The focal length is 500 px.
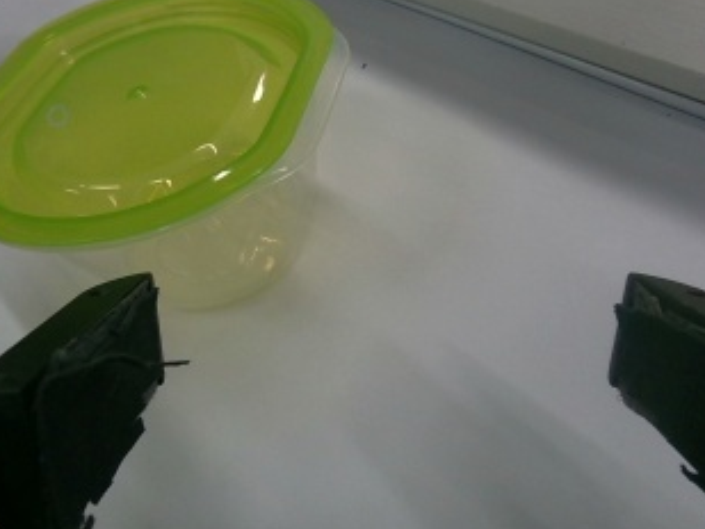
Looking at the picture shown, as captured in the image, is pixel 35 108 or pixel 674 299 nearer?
pixel 674 299

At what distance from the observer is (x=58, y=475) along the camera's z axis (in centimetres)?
6.1

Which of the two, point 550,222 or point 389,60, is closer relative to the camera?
point 550,222

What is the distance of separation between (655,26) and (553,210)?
0.084 meters

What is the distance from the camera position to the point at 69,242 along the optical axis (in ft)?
0.364

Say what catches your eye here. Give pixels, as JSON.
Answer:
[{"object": "tub", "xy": [133, 128]}]

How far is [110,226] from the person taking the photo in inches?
4.32

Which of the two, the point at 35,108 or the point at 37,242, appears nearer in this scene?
the point at 37,242

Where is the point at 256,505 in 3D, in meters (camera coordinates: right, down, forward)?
(-0.025, 0.063, 0.129)

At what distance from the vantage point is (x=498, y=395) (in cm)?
13.5

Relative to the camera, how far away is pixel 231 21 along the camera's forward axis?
0.497 ft

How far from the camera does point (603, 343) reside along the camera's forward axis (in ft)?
0.455

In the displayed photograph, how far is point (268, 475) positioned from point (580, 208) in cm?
12.6

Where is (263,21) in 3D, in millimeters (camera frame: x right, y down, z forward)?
(-27, -74, 150)

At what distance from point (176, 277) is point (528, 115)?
143mm

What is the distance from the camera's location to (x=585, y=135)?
0.179 meters

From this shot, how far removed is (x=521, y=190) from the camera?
171 mm
